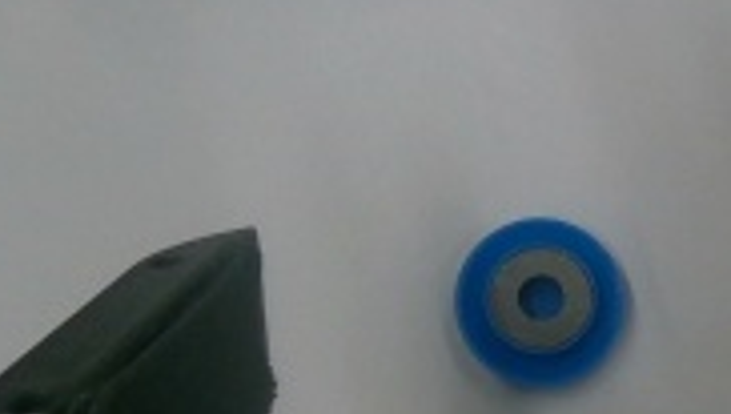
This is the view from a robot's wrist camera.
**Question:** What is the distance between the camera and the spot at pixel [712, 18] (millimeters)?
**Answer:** I'd say 165 mm.

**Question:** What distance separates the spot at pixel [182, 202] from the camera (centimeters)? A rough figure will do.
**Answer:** Estimated at 17 cm.

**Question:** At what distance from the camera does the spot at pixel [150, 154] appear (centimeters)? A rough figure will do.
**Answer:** Looks like 18 cm.

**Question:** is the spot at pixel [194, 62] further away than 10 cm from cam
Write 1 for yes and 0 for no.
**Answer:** 1

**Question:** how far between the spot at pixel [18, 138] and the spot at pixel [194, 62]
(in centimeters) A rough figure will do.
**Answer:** I get 4 cm.

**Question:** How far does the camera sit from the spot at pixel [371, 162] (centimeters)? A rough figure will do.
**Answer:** About 17 cm.

